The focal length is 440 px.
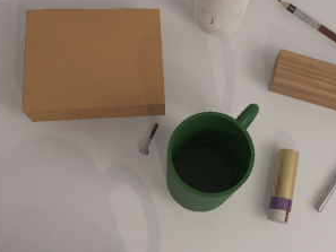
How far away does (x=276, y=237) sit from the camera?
41.3 cm

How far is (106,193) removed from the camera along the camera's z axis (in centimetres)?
42.6

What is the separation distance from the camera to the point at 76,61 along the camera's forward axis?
1.397 ft

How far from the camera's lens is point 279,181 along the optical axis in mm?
410

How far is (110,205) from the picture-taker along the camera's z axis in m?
0.423

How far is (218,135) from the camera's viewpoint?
0.386 metres

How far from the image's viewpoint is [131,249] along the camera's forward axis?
412 millimetres

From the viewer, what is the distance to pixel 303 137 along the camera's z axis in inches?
17.41

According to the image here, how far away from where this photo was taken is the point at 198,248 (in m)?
0.411
